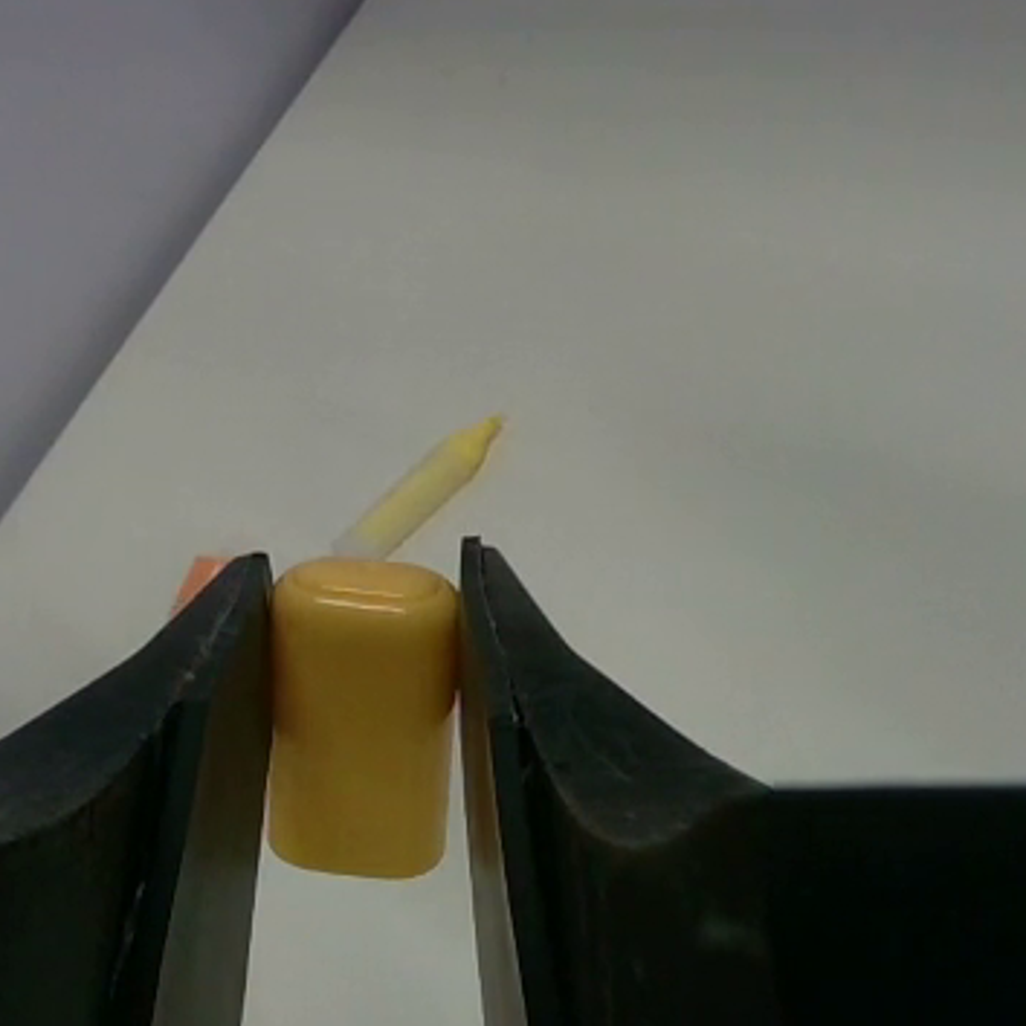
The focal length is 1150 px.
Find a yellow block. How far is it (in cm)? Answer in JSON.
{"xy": [366, 633], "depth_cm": 13.9}
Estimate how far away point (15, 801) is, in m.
0.073
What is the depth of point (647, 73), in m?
0.603
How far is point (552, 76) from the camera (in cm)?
64.6
